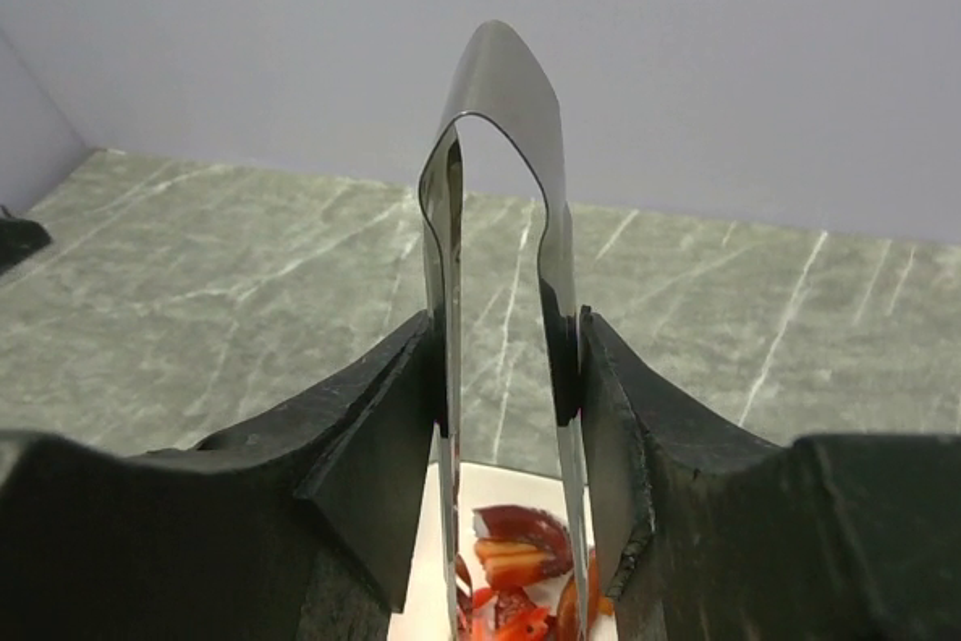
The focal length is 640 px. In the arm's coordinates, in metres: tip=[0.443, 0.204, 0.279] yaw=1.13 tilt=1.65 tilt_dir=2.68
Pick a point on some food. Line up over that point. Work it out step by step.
Food: at (523, 551)
Spot straight below the gripper: (597, 630)
Error right in the picture ≈ -0.034 m
Error up in the picture ≈ 0.030 m
Picture right, in the arm's axes = (cos(yaw), sin(yaw)) = (cos(1.13), sin(1.13)) = (0.427, 0.904)
Picture up, in the arm's axes = (-sin(yaw), cos(yaw)) = (-0.904, 0.427)
Move = error right × picture right + error up × picture up = -0.034 × (0.427, 0.904) + 0.030 × (-0.904, 0.427) = (-0.042, -0.018) m
New position = tip + move = (0.443, 0.204) + (-0.042, -0.018) = (0.401, 0.186) m
Distance to move = √((-0.042)² + (-0.018)²) = 0.046 m
Lined up before moving (within 0.02 m)? 0.046 ≥ 0.02, so no
